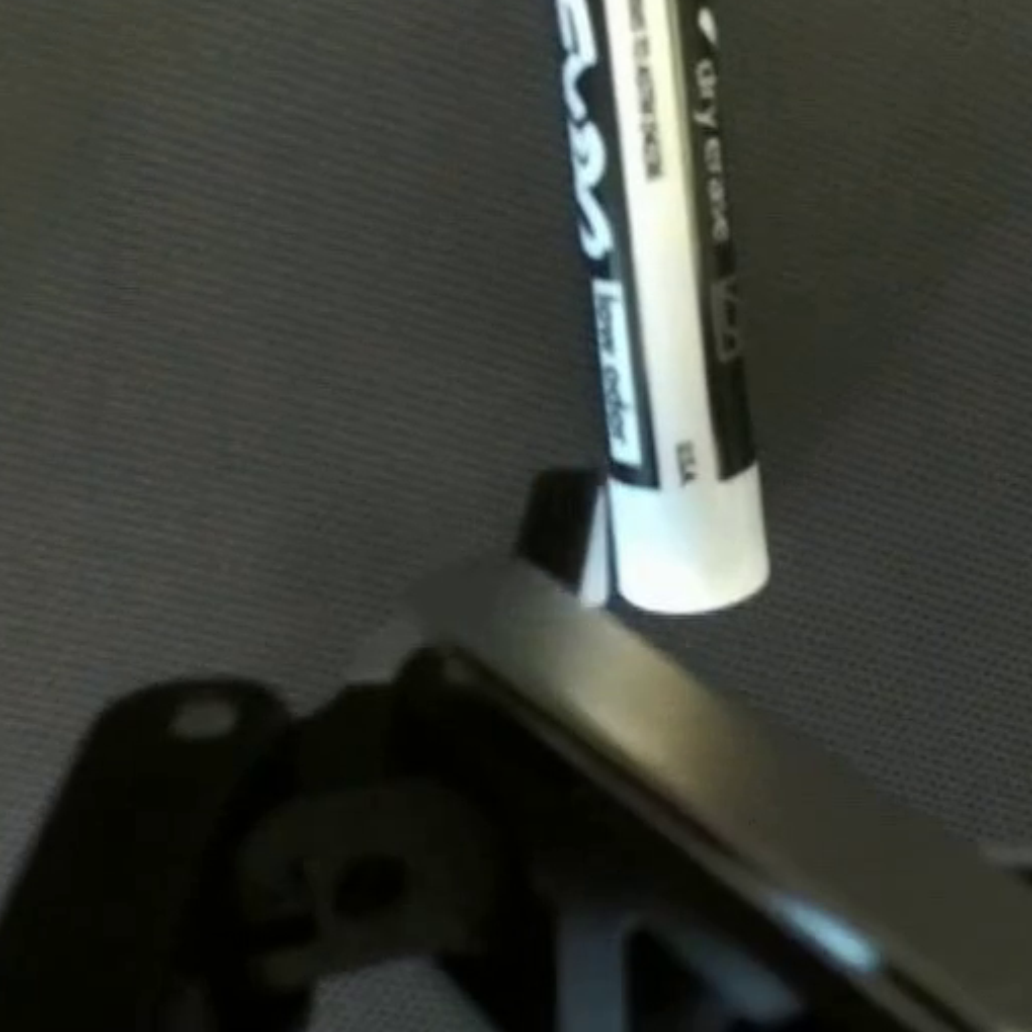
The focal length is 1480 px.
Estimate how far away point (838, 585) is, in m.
0.197
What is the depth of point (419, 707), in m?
0.109
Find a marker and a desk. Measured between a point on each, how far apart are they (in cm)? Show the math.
Marker: at (656, 189), depth: about 16.2 cm
Desk: at (92, 88), depth: about 16.7 cm
Offset across the image: about 6.5 cm
Depth offset = 16.7 - 16.2 = 0.5 cm
Distance = sqrt(offset across the image^2 + depth offset^2) = sqrt(6.5^2 + 0.5^2) = 6.5 cm
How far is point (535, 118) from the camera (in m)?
0.176
